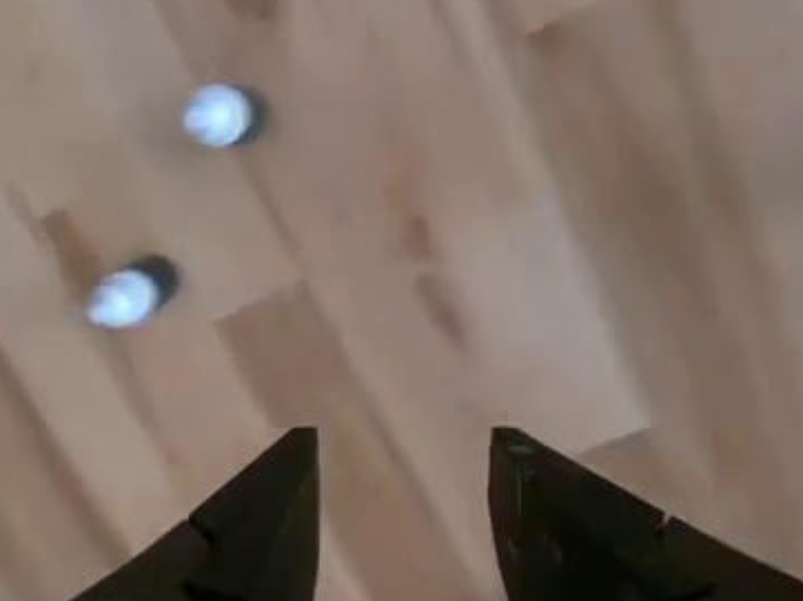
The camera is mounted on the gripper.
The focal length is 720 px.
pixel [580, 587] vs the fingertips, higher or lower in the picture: lower
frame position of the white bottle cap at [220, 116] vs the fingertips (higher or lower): higher
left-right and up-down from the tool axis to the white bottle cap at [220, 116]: left by 45 mm, then up by 41 mm
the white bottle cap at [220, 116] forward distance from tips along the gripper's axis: 128 mm
